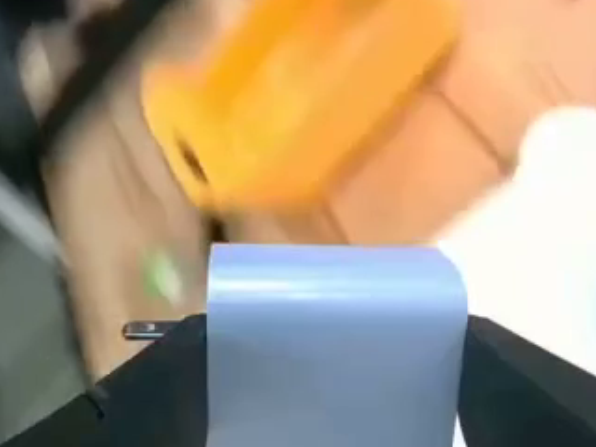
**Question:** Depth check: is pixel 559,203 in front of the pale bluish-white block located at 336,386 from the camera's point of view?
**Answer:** no

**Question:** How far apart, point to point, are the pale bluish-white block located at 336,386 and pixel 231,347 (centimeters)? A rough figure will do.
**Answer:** Around 2 centimeters, point to point.

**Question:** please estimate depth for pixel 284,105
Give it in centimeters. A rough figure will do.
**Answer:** Looks like 45 centimeters.

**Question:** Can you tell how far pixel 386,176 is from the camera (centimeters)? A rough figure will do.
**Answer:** The depth is 39 centimeters.

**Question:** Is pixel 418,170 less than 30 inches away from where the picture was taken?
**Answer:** yes

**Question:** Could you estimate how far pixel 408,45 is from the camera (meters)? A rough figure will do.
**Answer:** It's about 0.34 meters away.

